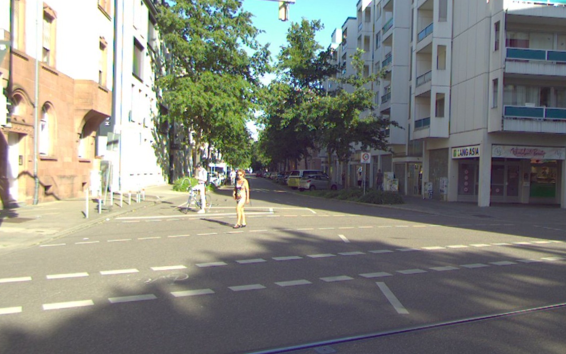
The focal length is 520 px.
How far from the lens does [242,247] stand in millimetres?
9683

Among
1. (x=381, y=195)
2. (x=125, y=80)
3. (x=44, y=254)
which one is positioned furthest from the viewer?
(x=125, y=80)

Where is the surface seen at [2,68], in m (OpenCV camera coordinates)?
(-8.27, -3.08, 15.83)

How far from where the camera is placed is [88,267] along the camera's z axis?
7.90m

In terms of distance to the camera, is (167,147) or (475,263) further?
(167,147)

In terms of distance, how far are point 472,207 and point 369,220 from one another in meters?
9.81

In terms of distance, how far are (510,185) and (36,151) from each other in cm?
2576

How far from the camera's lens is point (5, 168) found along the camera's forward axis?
18714 mm

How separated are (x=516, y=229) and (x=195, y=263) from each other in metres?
9.78

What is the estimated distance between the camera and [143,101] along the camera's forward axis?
1606 inches

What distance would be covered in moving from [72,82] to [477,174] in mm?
20276

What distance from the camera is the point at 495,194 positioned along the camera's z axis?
31.1 metres

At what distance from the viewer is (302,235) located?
1139 centimetres

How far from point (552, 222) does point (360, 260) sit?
1152cm

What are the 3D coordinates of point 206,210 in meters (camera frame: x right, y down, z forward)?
(-2.71, 1.16, 18.78)

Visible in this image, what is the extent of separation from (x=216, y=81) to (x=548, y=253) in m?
33.4

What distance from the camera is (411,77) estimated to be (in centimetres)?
3404

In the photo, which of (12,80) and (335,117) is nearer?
(12,80)

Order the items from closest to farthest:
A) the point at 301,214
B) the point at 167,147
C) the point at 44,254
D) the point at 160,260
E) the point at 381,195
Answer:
the point at 160,260
the point at 44,254
the point at 301,214
the point at 381,195
the point at 167,147

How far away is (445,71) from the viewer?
30.8 meters

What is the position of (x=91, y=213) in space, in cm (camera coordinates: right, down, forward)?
(-602, 112, 1677)

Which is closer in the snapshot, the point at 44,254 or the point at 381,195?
the point at 44,254

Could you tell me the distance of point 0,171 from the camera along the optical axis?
1756 cm
